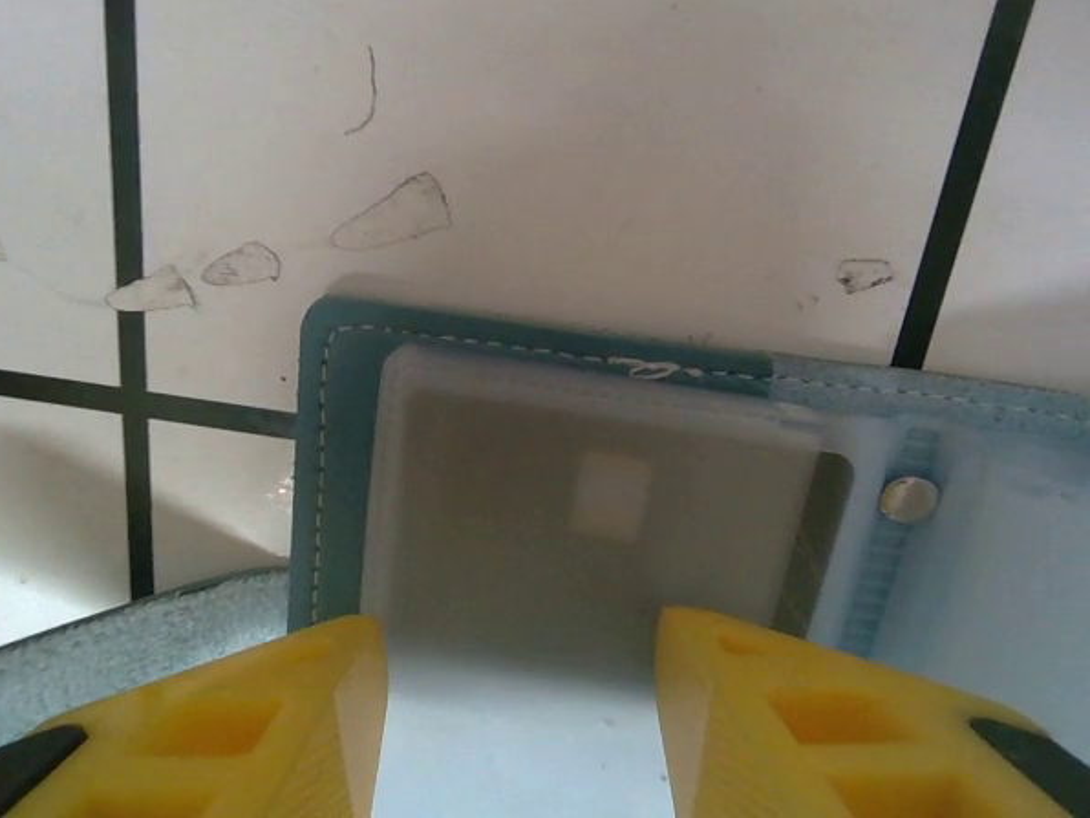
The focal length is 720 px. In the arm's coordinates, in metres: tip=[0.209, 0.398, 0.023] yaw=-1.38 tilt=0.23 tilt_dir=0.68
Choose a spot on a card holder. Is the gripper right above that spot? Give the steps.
Card holder: at (331, 471)
Going straight down, the gripper lands at: (521, 644)
Gap right in the picture ≈ -0.024 m
Gap up in the picture ≈ 0.023 m
Picture right, in the arm's axes = (cos(yaw), sin(yaw)) = (cos(-1.38), sin(-1.38)) = (0.190, -0.982)
Picture up, in the arm's axes = (-sin(yaw), cos(yaw)) = (0.982, 0.190)
Move = gap right · picture right + gap up · picture up = -0.024 · (0.190, -0.982) + 0.023 · (0.982, 0.190) = (0.018, 0.028) m
Target = tip + move = (0.209, 0.398) + (0.018, 0.028) = (0.227, 0.426) m
Length of the move = √(0.018² + 0.028²) = 0.033 m
Lined up (within 0.02 m)? 0.033 ≥ 0.02, so no
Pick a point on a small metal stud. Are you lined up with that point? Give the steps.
Small metal stud: at (908, 498)
Going straight down, the gripper lands at: (521, 644)
Gap right in the picture ≈ 0.047 m
Gap up in the picture ≈ 0.021 m
Picture right, in the arm's axes = (cos(yaw), sin(yaw)) = (cos(-1.38), sin(-1.38)) = (0.190, -0.982)
Picture up, in the arm's axes = (-sin(yaw), cos(yaw)) = (0.982, 0.190)
Move = gap right · picture right + gap up · picture up = 0.047 · (0.190, -0.982) + 0.021 · (0.982, 0.190) = (0.030, -0.042) m
Target = tip + move = (0.209, 0.398) + (0.030, -0.042) = (0.239, 0.356) m
Length of the move = √(0.030² + (-0.042)²) = 0.052 m
Lined up (within 0.02 m)? 0.052 ≥ 0.02, so no
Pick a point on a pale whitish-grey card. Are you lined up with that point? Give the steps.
Pale whitish-grey card: at (597, 505)
Going straight down, the gripper lands at: (521, 644)
Gap right in the picture ≈ 0.010 m
Gap up in the picture ≈ 0.020 m
Picture right, in the arm's axes = (cos(yaw), sin(yaw)) = (cos(-1.38), sin(-1.38)) = (0.190, -0.982)
Picture up, in the arm's axes = (-sin(yaw), cos(yaw)) = (0.982, 0.190)
Move = gap right · picture right + gap up · picture up = 0.010 · (0.190, -0.982) + 0.020 · (0.982, 0.190) = (0.022, -0.006) m
Target = tip + move = (0.209, 0.398) + (0.022, -0.006) = (0.231, 0.392) m
Length of the move = √(0.022² + (-0.006)²) = 0.023 m
Lined up (within 0.02 m)? 0.023 ≥ 0.02, so no
